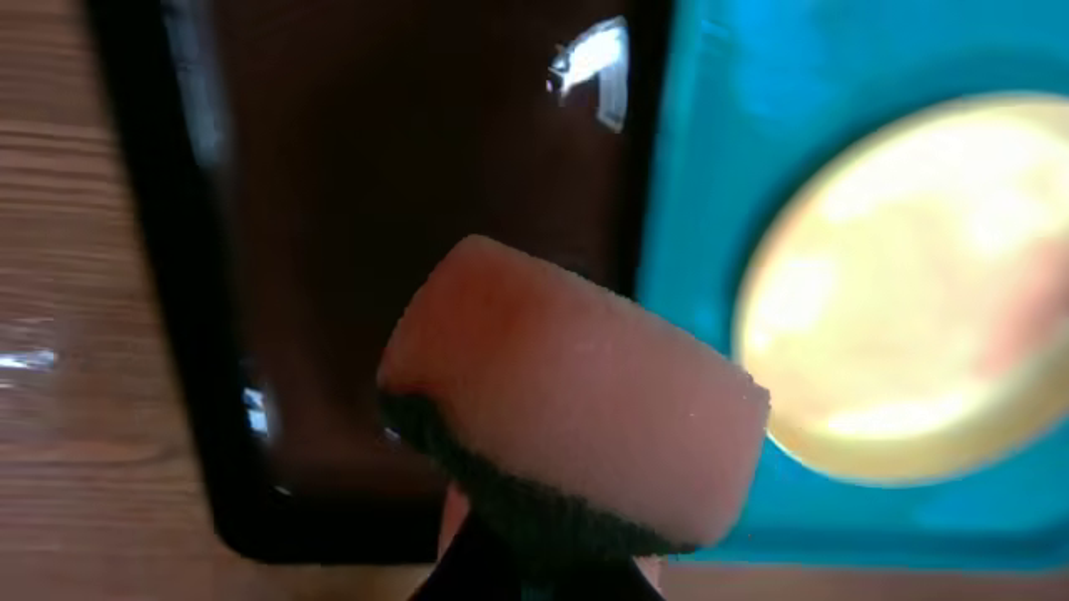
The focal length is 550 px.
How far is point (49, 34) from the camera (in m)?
0.202
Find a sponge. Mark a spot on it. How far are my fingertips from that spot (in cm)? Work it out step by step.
Where the fingertips would meet: pixel (530, 493), depth ≈ 9.5 cm
Sponge: pixel (585, 416), depth ≈ 6.1 cm
Ahead = object depth − fingertip depth = 6.1 − 9.5 = -3.4 cm
Right of the fingertips ≈ 0.7 cm
Down from the fingertips ≈ -2.1 cm
Distance = √(ahead² + right² + down²) = √((-3.4)² + 0.7² + (-2.1)²) = 4.1 cm
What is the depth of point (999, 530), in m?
0.322
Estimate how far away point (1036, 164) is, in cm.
22.9
